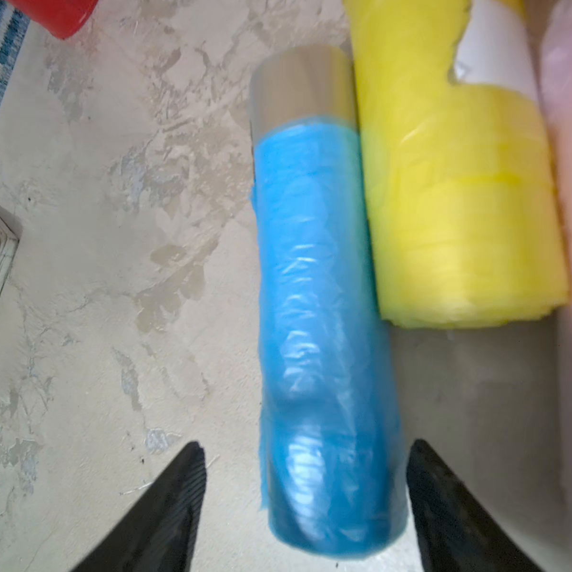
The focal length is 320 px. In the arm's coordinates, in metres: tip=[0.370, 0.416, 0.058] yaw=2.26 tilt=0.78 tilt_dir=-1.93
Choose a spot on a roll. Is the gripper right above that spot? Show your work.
Roll: pixel (330, 444)
Going straight down, the gripper lands at: (306, 467)
Gap right in the image ≈ 0.008 m
Gap up in the image ≈ 0.008 m
Image right, in the arm's axes = (cos(yaw), sin(yaw)) = (cos(2.26), sin(2.26)) = (-0.636, 0.772)
Image up, in the arm's axes = (-sin(yaw), cos(yaw)) = (-0.772, -0.636)
Move = gap right * image right + gap up * image up = 0.008 * (-0.636, 0.772) + 0.008 * (-0.772, -0.636) = (-0.011, 0.001) m
New position = tip + move = (0.370, 0.416) + (-0.011, 0.001) = (0.359, 0.417) m
Length of the move = sqrt((-0.011)^2 + 0.001^2) = 0.011 m
Lined up (within 0.02 m)? 0.011 < 0.02, so yes
